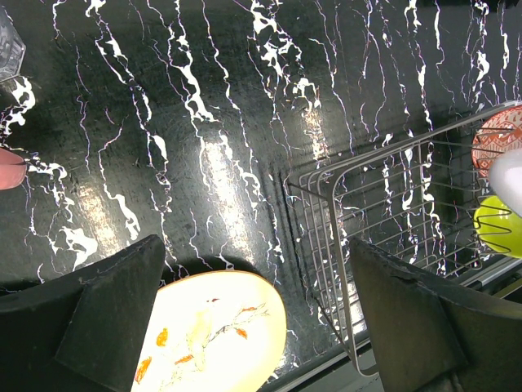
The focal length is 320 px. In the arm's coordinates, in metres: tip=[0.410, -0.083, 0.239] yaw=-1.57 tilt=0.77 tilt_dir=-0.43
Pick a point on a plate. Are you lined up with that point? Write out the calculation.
Plate: at (216, 335)
Where the gripper would land if lowered vertically: (183, 181)
Offset right in the image ≈ 0.034 m
Offset up in the image ≈ -0.196 m
Image right, in the arm's axes = (cos(yaw), sin(yaw)) = (cos(-1.57), sin(-1.57)) = (0.001, -1.000)
Image up, in the arm's axes = (-sin(yaw), cos(yaw)) = (1.000, 0.001)
Move = offset right * image right + offset up * image up = 0.034 * (0.001, -1.000) + (-0.196) * (1.000, 0.001) = (-0.196, -0.034) m
Target = tip + move = (0.410, -0.083) + (-0.196, -0.034) = (0.214, -0.117) m
Length of the move = sqrt((-0.196)^2 + (-0.034)^2) = 0.199 m
Lined up (within 0.02 m)? 0.199 >= 0.02, so no
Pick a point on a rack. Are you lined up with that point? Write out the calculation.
Rack: at (409, 196)
Where the gripper would land if lowered vertically: (183, 181)
Offset right in the image ≈ 0.336 m
Offset up in the image ≈ -0.035 m
Image right, in the arm's axes = (cos(yaw), sin(yaw)) = (cos(-1.57), sin(-1.57)) = (0.001, -1.000)
Image up, in the arm's axes = (-sin(yaw), cos(yaw)) = (1.000, 0.001)
Move = offset right * image right + offset up * image up = 0.336 * (0.001, -1.000) + (-0.035) * (1.000, 0.001) = (-0.035, -0.336) m
Target = tip + move = (0.410, -0.083) + (-0.035, -0.336) = (0.375, -0.419) m
Length of the move = sqrt((-0.035)^2 + (-0.336)^2) = 0.338 m
Lined up (within 0.02 m)? 0.338 >= 0.02, so no
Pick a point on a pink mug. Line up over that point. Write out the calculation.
Pink mug: at (13, 167)
Where the gripper would land if lowered vertically: (183, 181)
Offset right in the image ≈ -0.129 m
Offset up in the image ≈ 0.026 m
Image right, in the arm's axes = (cos(yaw), sin(yaw)) = (cos(-1.57), sin(-1.57)) = (0.001, -1.000)
Image up, in the arm's axes = (-sin(yaw), cos(yaw)) = (1.000, 0.001)
Move = offset right * image right + offset up * image up = -0.129 * (0.001, -1.000) + 0.026 * (1.000, 0.001) = (0.026, 0.129) m
Target = tip + move = (0.410, -0.083) + (0.026, 0.129) = (0.436, 0.046) m
Length of the move = sqrt(0.026^2 + 0.129^2) = 0.132 m
Lined up before moving (within 0.02 m)? 0.132 >= 0.02, so no
